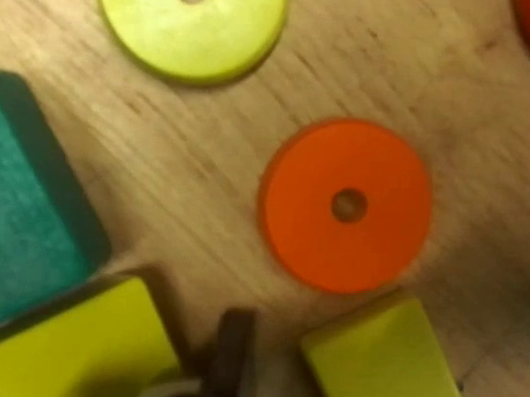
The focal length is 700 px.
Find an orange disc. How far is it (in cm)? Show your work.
Position in the image: (345, 194)
Edges: (345, 119), (345, 292)
Size in the image = 292 - 119 = 173 px
Actual size ~ 3.6 cm
Distance = focal length * actual size / size in the image = 700 * 3.6 / 173 = 14.6 cm
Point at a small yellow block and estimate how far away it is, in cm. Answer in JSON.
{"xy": [374, 356], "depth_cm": 15.1}
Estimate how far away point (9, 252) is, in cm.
12.1
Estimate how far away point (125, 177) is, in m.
0.148
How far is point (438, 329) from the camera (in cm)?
16.6
